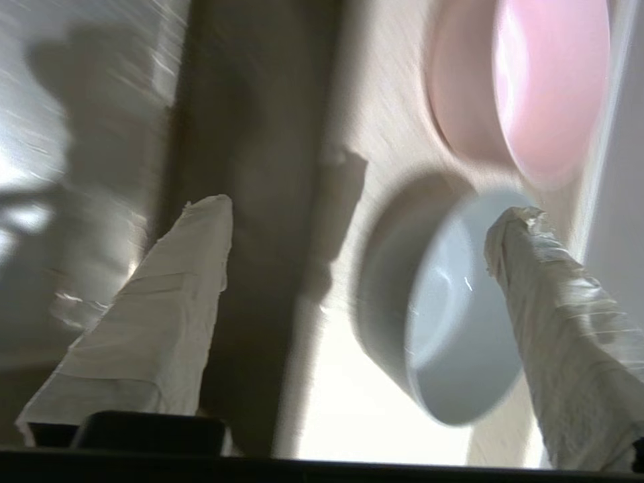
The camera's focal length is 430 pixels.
Between point (108, 192) and point (9, 109), the one more in the foreground is point (9, 109).
Point (88, 267) sits 13 in from the camera.
Point (41, 357) lies at roughly 13 in from the camera.
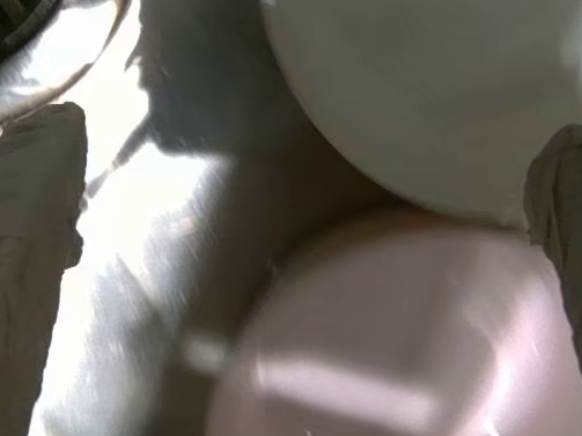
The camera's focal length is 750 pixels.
Point (117, 213) sits 9 in from the camera.
Point (378, 91) lies at roughly 8 in from the camera.
